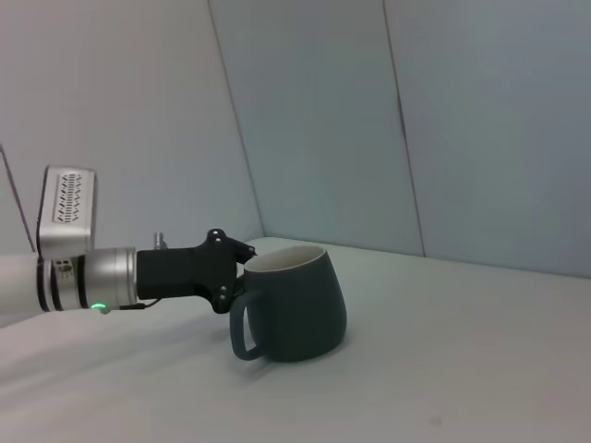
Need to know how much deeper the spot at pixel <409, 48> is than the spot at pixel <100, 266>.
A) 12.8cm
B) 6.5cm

A)

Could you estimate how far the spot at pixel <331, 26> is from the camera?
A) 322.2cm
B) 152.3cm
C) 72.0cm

C)

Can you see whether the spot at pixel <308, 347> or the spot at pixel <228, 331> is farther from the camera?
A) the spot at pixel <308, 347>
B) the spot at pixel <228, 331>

B)

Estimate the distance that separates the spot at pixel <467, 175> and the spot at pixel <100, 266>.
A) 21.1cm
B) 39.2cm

B)

